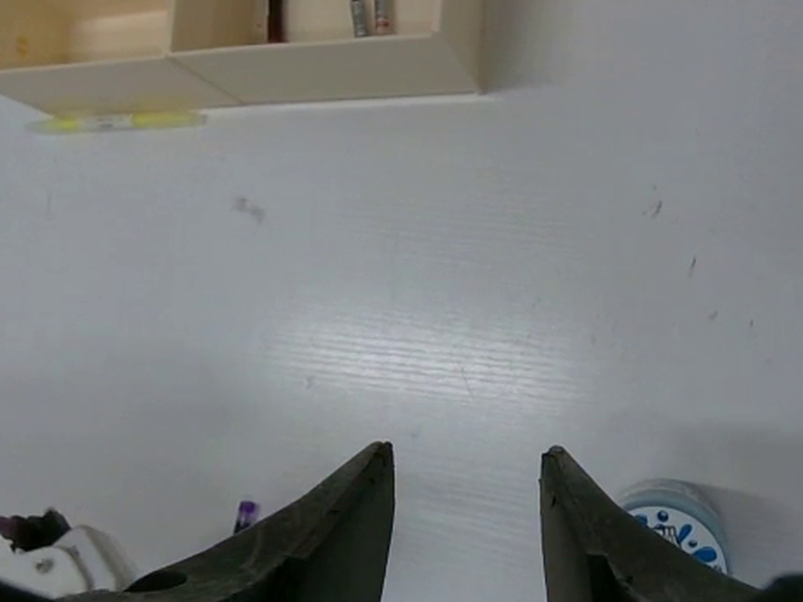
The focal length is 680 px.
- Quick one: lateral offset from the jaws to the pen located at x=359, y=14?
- left by 8 cm
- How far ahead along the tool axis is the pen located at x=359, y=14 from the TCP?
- 36 cm
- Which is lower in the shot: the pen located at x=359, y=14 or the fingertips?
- the fingertips
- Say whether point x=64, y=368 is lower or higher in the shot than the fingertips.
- higher
